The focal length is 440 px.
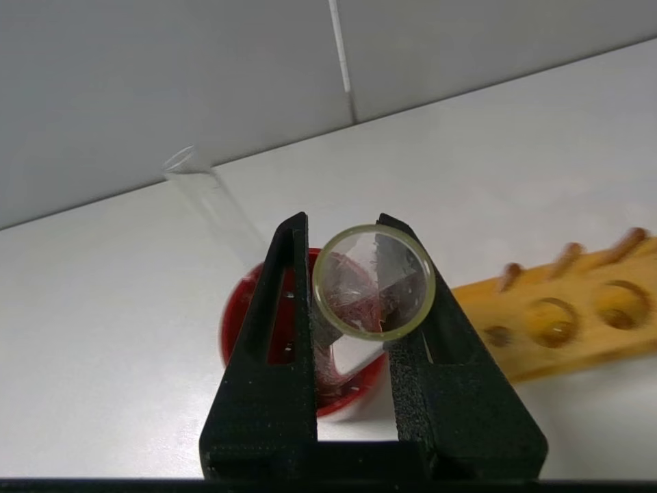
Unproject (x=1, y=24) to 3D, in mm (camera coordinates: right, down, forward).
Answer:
(-182, -123, 232)

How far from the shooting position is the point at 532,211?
31.2cm

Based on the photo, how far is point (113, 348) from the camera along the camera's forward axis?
0.324 metres

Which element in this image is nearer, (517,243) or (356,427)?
(356,427)

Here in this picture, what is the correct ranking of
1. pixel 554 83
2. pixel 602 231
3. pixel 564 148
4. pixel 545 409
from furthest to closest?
pixel 554 83 → pixel 564 148 → pixel 602 231 → pixel 545 409

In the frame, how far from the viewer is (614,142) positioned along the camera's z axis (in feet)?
1.060

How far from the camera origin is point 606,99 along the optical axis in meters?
0.338

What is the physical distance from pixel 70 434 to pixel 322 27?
328 millimetres

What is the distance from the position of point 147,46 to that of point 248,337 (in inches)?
9.62

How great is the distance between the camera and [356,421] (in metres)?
0.275

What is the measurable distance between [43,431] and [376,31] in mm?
365

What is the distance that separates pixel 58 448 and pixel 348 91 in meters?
0.333

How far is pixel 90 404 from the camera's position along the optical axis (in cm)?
31.0

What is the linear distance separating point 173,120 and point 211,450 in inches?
11.78

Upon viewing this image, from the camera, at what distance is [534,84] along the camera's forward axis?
0.354 meters

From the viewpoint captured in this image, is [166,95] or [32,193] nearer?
[166,95]

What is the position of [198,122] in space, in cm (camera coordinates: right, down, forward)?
(-9.9, -9.4, 32.9)

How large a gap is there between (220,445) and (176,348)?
269 millimetres

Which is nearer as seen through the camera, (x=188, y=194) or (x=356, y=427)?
(x=356, y=427)

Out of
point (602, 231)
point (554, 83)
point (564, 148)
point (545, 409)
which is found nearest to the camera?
point (545, 409)

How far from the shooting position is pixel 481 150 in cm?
33.8

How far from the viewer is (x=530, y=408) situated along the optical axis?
0.866ft

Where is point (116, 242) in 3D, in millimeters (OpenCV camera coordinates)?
(-179, -4, 362)
